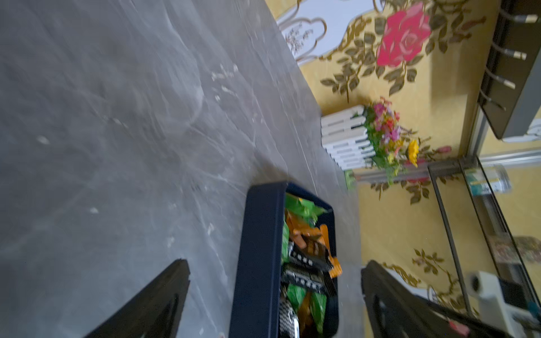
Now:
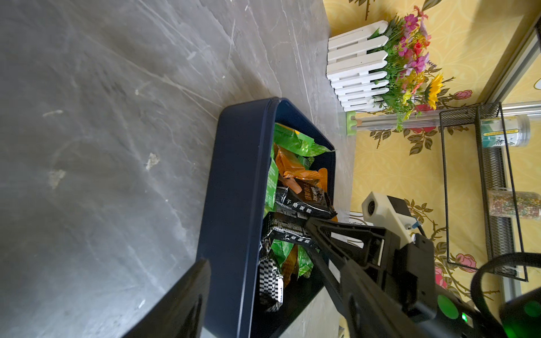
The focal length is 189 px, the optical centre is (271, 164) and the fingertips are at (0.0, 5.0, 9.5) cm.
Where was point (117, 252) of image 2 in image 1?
[192, 290]
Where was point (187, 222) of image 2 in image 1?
[228, 271]
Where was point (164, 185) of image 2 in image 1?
[216, 244]
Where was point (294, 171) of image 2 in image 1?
[301, 229]
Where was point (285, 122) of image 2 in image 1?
[291, 191]
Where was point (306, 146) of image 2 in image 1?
[308, 209]
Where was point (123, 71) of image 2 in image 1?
[200, 177]
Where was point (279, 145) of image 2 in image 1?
[288, 209]
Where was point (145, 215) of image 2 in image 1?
[205, 265]
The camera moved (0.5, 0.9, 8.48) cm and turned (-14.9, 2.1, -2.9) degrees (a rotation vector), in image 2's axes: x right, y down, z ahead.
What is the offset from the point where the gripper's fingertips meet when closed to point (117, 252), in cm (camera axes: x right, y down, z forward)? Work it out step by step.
In image 1: (192, 290)
Lens distortion: small
Without the rotation = (192, 290) rotated by (14.9, -2.1, 2.9) degrees = (189, 226)
Shift in x = 189 − 117 = 72 px
Pixels from centre = 189 − 271 = -82 px
Depth = (focal length × move right − pixels from centre × move ahead) ÷ shift = (189 × 0.5 − (-82) × 8.48) ÷ 72 = (94.5 − (-695.36)) ÷ 72 = 789.86 ÷ 72 = 11.0 cm
Right of the camera ≈ -9.0 cm
Down from the camera ≈ 4.8 cm
Offset = (right, down, depth) − fingertips = (-9.0, 4.8, 11.0) − (0.0, 5.0, 9.5) = (-9.0, -0.2, 1.5) cm
Would the fingertips close on that exact spot? no
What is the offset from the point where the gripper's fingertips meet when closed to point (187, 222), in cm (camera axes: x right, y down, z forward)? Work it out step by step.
In image 1: (228, 271)
Lens distortion: small
Without the rotation = (228, 271) rotated by (14.9, -2.1, 2.9) degrees = (222, 212)
Shift in x = 222 − 187 = 35 px
Pixels from centre = 222 − 271 = -49 px
Depth = (focal length × move right − pixels from centre × move ahead) ÷ shift = (189 × 0.5 − (-49) × 8.48) ÷ 35 = (94.5 − (-415.52)) ÷ 35 = 510.02 ÷ 35 = 14.6 cm
Right of the camera ≈ -6.5 cm
Down from the camera ≈ 4.3 cm
Offset = (right, down, depth) − fingertips = (-6.5, 4.3, 14.6) − (0.0, 5.0, 9.5) = (-6.5, -0.7, 5.1) cm
Would the fingertips close on that exact spot? no
